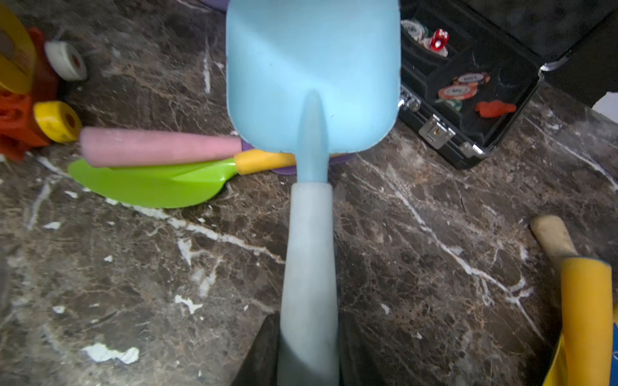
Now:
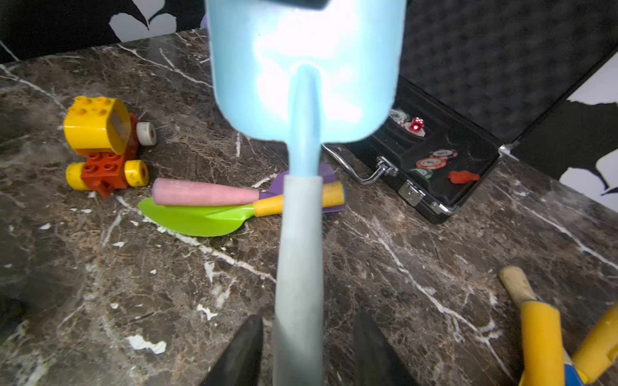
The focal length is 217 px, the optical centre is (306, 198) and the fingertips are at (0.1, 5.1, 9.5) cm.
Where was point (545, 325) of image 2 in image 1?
[595, 285]
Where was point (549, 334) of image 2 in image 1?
[599, 294]
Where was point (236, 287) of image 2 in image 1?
[224, 268]
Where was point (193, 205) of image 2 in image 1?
[148, 164]
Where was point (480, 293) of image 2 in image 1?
[510, 248]
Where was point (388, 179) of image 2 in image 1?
[406, 115]
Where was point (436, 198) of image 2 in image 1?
[469, 138]
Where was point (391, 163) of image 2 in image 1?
[412, 93]
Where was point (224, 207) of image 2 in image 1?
[195, 165]
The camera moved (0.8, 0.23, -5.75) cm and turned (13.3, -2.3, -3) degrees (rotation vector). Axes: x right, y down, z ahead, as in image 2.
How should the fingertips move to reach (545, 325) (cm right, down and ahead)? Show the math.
Match in image 1: (595, 285)
Lens distortion: small
Without the rotation = (595, 285) rotated by (-13.3, 2.3, 3) degrees = (661, 379)
Parallax in x = 661 - 545 = 116 px
Pixels from centre = 661 - 306 = 355 px
Depth = (focal length × move right - pixels from centre × move ahead) / parallax = (217 × 0.8 - 355 × (-5.75)) / 116 = (173.6 - (-2041.25)) / 116 = 2214.85 / 116 = 19.1 cm
Right of the camera ≈ 21.2 cm
Down from the camera ≈ 10.5 cm
Offset = (right, down, depth) - fingertips = (21.2, 10.5, 19.1) - (0.1, 5.1, 9.5) = (21.1, 5.4, 9.6) cm
Would closing now pinch that exact spot? no
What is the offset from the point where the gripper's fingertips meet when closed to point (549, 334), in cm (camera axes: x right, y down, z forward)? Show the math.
Match in image 1: (599, 294)
Lens distortion: small
Without the rotation = (599, 294) rotated by (-13.3, 2.3, 3) degrees = (670, 392)
Parallax in x = 670 - 549 = 121 px
Pixels from centre = 670 - 306 = 364 px
Depth = (focal length × move right - pixels from centre × move ahead) / parallax = (217 × 0.8 - 364 × (-5.75)) / 121 = (173.6 - (-2093)) / 121 = 2266.6 / 121 = 18.7 cm
Right of the camera ≈ 21.1 cm
Down from the camera ≈ 11.0 cm
Offset = (right, down, depth) - fingertips = (21.1, 11.0, 18.7) - (0.1, 5.1, 9.5) = (21.0, 5.9, 9.2) cm
Would closing now pinch that exact spot? no
